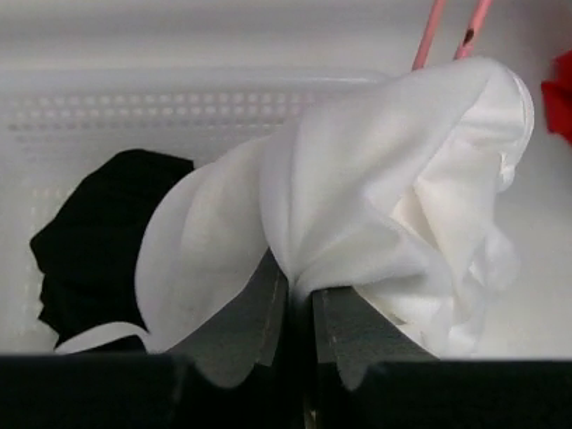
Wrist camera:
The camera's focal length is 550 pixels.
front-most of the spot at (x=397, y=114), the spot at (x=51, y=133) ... The spot at (x=397, y=114).
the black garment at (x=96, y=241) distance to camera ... 35.8 cm.
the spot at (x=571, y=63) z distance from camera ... 49.8 cm.
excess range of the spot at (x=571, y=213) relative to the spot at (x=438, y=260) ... 34.0 cm.
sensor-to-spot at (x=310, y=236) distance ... 12.4 cm.
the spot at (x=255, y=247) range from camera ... 15.8 cm.
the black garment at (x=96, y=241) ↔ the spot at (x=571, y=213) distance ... 39.3 cm.
